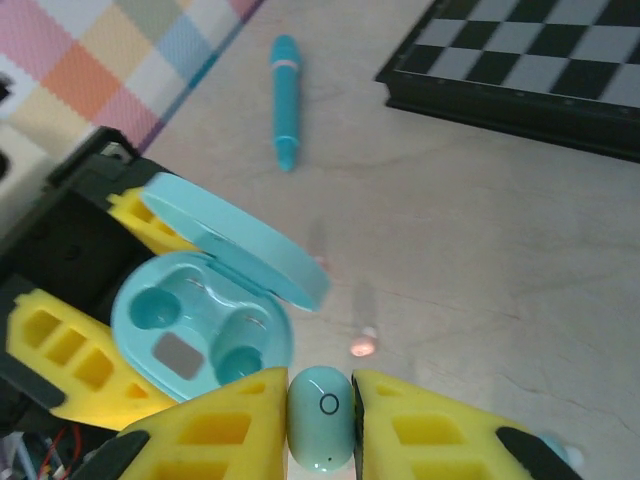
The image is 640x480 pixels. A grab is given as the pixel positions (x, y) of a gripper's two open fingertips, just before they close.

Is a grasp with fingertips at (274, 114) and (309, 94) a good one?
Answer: Yes

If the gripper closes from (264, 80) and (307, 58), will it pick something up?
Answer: No

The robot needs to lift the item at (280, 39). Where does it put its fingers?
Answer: [[268, 119], [314, 86]]

